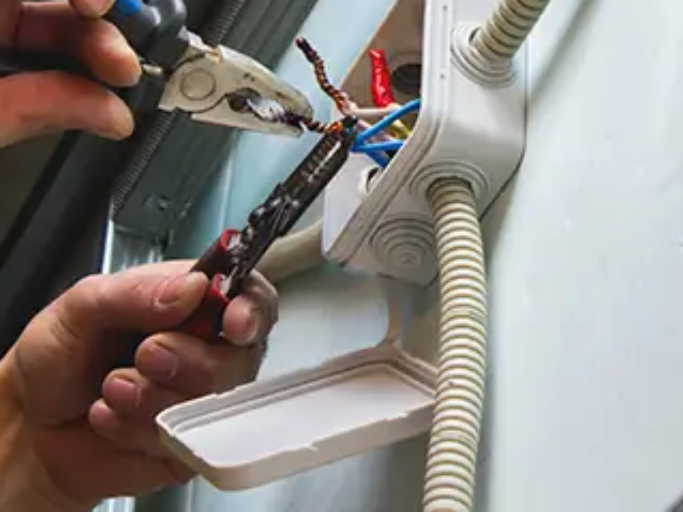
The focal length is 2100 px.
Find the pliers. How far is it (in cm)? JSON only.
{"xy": [146, 33], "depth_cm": 79.9}
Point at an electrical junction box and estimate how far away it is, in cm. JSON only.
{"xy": [384, 247], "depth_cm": 76.8}
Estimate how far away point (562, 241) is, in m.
0.700
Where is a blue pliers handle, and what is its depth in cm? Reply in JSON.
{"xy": [1, 63], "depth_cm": 81.2}
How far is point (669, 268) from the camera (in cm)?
63.8
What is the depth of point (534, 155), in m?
0.737
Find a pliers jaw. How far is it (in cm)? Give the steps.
Pixel: (232, 91)
Endpoints: (170, 71), (311, 116)
Size in the image = √((311 − 170)² + (116 − 71)²) = 148 px
Physical size ≈ 5.8 cm
Distance from the camera = focal length × physical size / size in the image = 2100 × 5.8 / 148 = 82.3 cm
